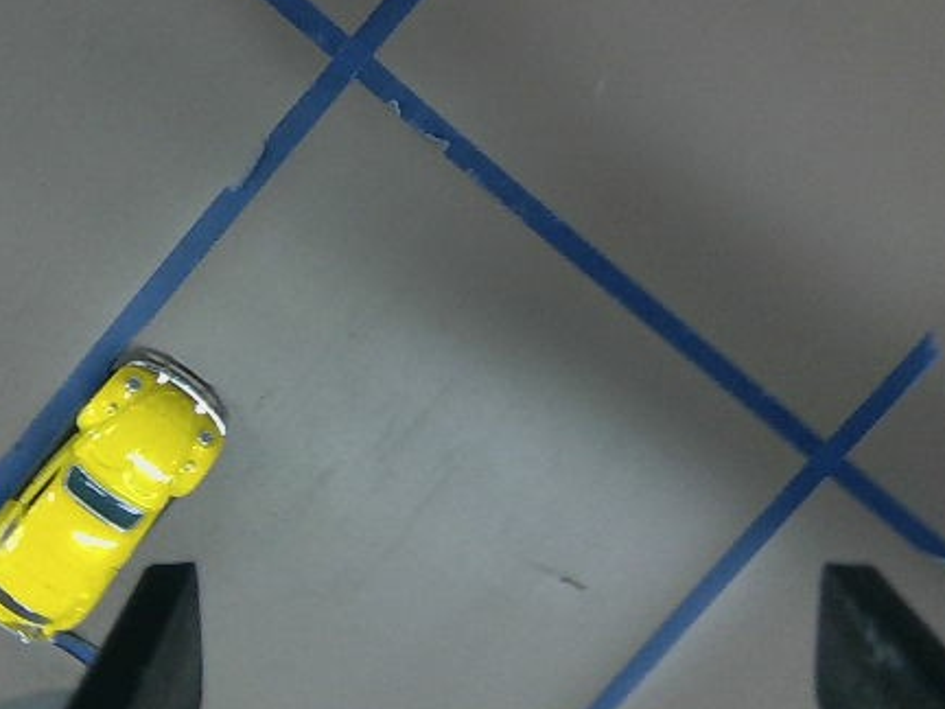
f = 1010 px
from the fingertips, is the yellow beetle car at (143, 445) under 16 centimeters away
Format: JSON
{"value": false}
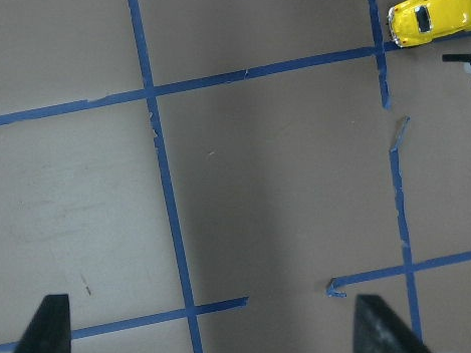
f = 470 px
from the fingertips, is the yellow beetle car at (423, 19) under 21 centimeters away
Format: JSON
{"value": false}
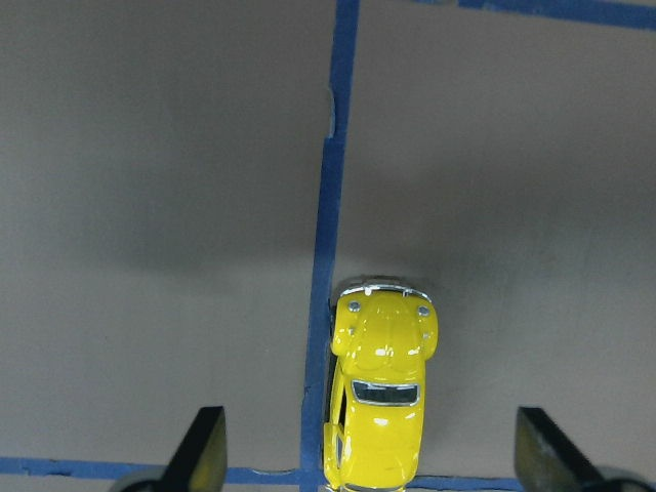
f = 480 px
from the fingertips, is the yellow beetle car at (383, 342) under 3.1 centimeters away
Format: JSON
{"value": false}
